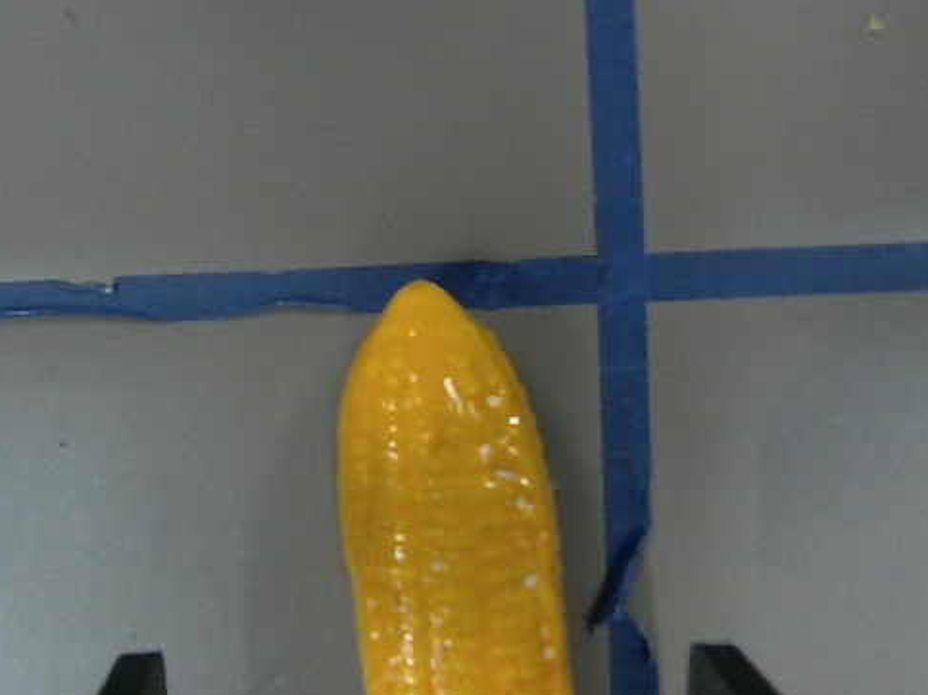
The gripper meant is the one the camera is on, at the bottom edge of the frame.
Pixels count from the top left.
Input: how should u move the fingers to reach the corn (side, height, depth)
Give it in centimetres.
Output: Head 0.4 cm right, 3.3 cm up and 0.5 cm back.
